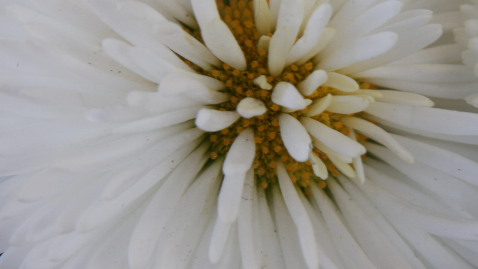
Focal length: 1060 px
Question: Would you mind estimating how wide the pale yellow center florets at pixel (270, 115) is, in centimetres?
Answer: 1.5 centimetres

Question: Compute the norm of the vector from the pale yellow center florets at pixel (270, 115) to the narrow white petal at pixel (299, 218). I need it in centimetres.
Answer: 0.9 centimetres

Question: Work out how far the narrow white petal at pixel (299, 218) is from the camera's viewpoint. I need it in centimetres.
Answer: 7.2 centimetres

